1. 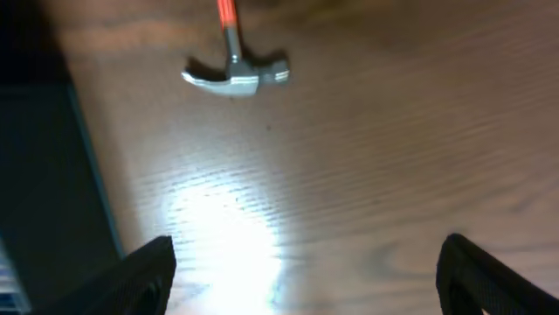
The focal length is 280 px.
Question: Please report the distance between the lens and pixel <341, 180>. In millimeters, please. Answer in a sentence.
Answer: The camera is separated from pixel <341, 180> by 218 mm.

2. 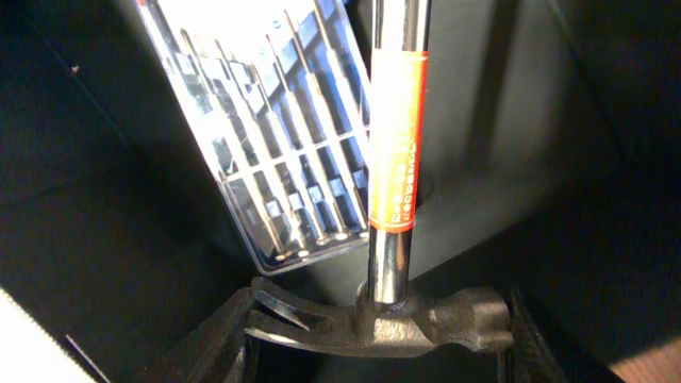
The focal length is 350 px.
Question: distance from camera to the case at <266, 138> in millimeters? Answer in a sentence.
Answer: In this image, the depth of the case at <266, 138> is roughly 139 mm.

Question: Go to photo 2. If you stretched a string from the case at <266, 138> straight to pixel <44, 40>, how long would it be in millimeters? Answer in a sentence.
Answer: The case at <266, 138> and pixel <44, 40> are 98 mm apart.

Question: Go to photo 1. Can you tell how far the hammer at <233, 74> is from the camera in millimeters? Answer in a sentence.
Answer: From the lens, the hammer at <233, 74> is about 180 mm away.

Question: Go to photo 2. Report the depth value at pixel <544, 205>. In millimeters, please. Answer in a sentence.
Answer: The depth of pixel <544, 205> is 149 mm.

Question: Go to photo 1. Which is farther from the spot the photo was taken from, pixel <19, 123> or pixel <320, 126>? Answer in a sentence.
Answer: Comparing pixel <19, 123> with pixel <320, 126>, the object at greater depth is pixel <320, 126>.

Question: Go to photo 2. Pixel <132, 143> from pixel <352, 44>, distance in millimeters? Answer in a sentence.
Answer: Pixel <352, 44> lies at a distance from pixel <132, 143> of about 103 mm.

